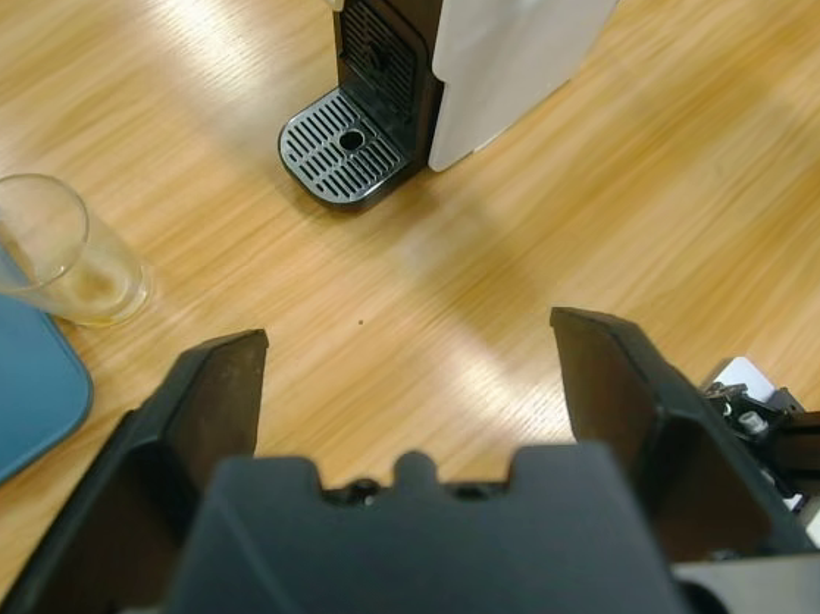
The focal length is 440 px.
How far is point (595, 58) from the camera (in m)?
0.398
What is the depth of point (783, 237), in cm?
38.2
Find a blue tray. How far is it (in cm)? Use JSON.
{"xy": [5, 384], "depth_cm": 29.8}
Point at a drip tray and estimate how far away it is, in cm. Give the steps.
Position in the image: (331, 146)
Opposite edges: (299, 114), (378, 193)
Apparent size = √((378 - 299)² + (193 - 114)²) = 112 px
Real size ≈ 8.5 cm
Distance = focal length · real size / apparent size = 440 · 8.5 / 112 = 33.4 cm
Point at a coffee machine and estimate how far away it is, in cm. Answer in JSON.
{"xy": [443, 63], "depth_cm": 24.3}
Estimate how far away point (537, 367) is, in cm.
33.8
